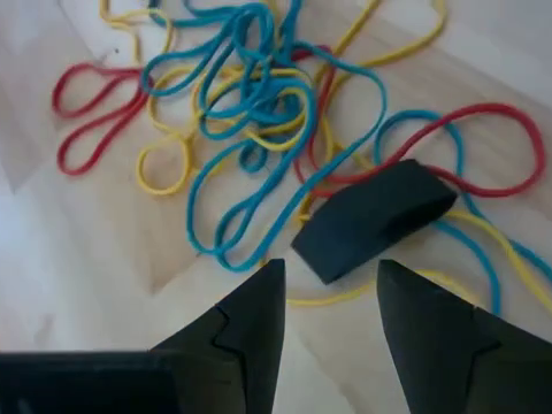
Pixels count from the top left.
Along the gripper's pointing direction, how far is the fingertip plane from the small black block at pixel column 376, row 216, in metres? Tell me briefly. -> Something like 0.010 m.
In this wrist-cam shot, is the small black block at pixel column 376, row 216 right of the fingers? Answer yes or no. -> Yes.
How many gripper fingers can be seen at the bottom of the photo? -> Two gripper fingers can be seen.
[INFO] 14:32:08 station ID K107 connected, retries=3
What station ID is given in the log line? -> The station ID is K107.
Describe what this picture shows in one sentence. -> A dark gripper is over a pale surface with a black block-like object and a tangle of blue, yellow and red cords.
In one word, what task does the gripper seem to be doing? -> Grasping
